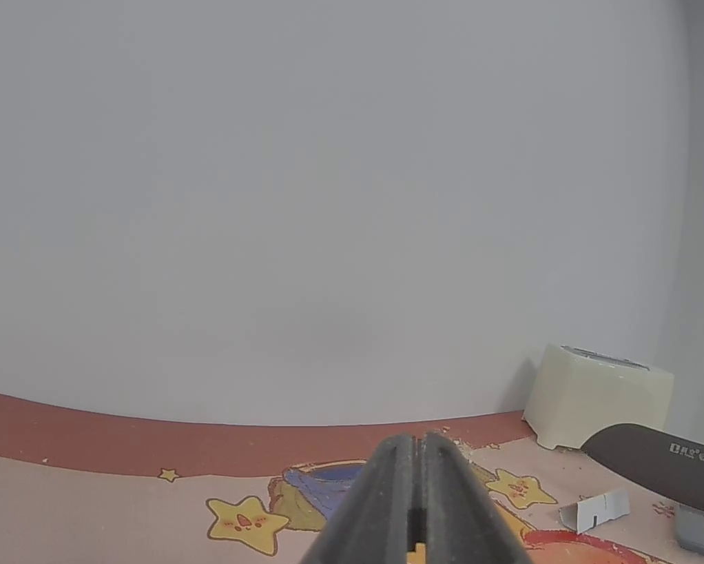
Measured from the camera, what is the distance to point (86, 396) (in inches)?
12.45

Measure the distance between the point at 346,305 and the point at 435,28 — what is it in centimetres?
40.7

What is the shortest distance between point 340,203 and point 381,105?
13.8 cm

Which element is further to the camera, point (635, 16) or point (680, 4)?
point (680, 4)

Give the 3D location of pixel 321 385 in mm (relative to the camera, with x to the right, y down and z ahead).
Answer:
(-39, 128, 439)

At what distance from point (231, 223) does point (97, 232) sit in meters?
0.133

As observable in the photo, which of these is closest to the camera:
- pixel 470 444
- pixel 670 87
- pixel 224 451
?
pixel 224 451

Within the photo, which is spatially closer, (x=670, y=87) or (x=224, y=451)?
(x=224, y=451)

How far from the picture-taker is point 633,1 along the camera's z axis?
66.7 centimetres

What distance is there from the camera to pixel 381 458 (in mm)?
76

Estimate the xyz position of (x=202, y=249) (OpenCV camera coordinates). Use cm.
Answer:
(-15.3, -3.1, 35.3)

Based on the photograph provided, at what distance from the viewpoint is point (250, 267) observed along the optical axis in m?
0.378

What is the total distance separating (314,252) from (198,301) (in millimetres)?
137

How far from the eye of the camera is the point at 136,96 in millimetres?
298

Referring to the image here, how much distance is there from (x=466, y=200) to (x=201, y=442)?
0.457 metres

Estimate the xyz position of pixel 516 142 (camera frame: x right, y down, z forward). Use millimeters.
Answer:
(272, -235, 530)

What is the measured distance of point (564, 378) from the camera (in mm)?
492

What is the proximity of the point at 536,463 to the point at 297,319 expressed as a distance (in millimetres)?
388

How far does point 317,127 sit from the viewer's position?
38.5 centimetres

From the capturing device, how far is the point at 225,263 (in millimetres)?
366

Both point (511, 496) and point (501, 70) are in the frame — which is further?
point (501, 70)

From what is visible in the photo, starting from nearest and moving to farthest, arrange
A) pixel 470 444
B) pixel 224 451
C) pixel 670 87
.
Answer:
pixel 224 451 < pixel 470 444 < pixel 670 87

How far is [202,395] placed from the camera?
374 mm
